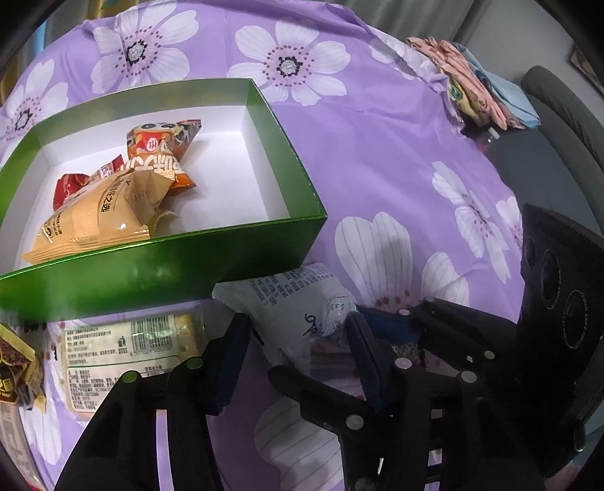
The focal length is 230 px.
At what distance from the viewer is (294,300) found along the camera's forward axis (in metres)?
0.112

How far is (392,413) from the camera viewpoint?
0.210 feet

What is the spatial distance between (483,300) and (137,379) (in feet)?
1.024

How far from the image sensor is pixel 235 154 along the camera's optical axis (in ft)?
0.702

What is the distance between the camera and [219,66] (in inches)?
11.43

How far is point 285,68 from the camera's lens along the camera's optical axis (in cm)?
33.0

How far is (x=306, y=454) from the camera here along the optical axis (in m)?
0.099

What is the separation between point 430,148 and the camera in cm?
39.2

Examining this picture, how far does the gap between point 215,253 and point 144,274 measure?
3.6 centimetres

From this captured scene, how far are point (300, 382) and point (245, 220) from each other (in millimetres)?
126

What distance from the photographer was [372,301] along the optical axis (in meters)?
0.166

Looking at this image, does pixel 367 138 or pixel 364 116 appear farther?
pixel 364 116

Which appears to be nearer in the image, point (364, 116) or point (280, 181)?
point (280, 181)

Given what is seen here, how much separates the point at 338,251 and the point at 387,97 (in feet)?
1.327

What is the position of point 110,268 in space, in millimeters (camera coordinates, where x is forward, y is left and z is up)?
(75, 80, -4)

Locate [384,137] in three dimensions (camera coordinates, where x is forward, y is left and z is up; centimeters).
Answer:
(32.0, -13.7, 19.4)

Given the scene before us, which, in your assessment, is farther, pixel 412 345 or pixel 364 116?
pixel 364 116
